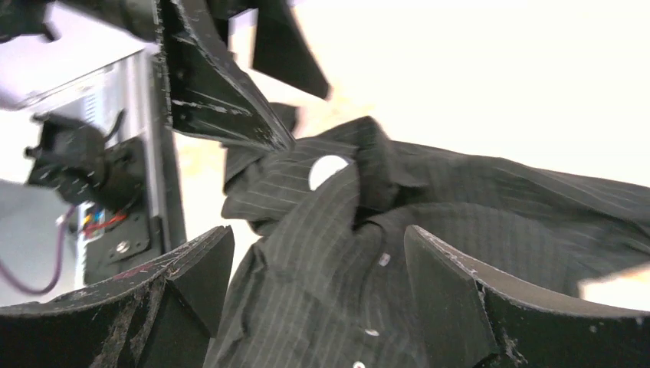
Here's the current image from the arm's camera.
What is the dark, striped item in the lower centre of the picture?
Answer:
A piece of clothing with buttons.
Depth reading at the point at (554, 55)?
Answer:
0.433m
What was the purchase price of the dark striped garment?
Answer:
The price of the garment cannot be determined from the photo.
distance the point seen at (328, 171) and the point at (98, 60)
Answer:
0.594m
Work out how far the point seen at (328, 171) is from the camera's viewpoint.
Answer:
0.284m
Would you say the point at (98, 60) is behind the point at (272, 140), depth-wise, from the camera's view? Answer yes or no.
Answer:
yes
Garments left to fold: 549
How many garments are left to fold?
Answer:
549 garments.
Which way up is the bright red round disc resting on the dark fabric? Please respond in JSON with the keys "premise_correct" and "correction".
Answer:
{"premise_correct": false, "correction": "The round disc on the dark fabric is white, not bright red, and which way up it is cannot be discerned."}
